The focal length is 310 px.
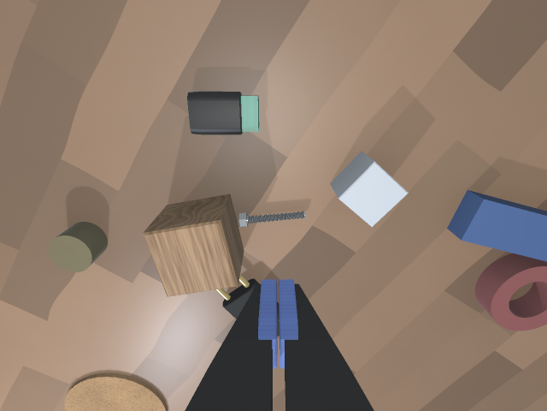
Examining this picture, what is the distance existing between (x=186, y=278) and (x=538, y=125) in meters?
0.239

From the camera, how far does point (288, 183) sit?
0.208 m

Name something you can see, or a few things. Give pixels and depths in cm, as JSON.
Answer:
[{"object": "cylinder", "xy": [78, 247], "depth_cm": 20.1}, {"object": "block", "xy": [197, 246], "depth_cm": 17.4}, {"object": "plug", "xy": [222, 112], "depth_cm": 17.9}, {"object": "bolt", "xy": [267, 217], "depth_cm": 21.0}]

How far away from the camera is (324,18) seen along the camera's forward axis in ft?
0.563

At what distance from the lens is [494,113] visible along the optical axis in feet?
0.627

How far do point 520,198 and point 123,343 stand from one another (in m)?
0.326

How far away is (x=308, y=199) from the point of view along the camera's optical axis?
0.212 metres

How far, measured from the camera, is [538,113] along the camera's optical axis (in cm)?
19.1

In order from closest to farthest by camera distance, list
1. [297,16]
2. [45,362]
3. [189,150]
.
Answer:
[297,16] < [189,150] < [45,362]

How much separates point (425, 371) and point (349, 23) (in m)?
0.285

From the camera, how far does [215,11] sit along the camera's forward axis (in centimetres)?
17.0

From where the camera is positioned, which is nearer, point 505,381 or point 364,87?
point 364,87

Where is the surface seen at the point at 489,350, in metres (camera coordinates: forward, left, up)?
(0.265, -0.187, -0.125)

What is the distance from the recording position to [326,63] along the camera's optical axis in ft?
0.591

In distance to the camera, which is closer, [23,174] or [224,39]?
[224,39]

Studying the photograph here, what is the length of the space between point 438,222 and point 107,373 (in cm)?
30.4

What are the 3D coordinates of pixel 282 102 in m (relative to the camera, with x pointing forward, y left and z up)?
(0.188, -0.006, 0.063)

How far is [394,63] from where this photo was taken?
18.0cm
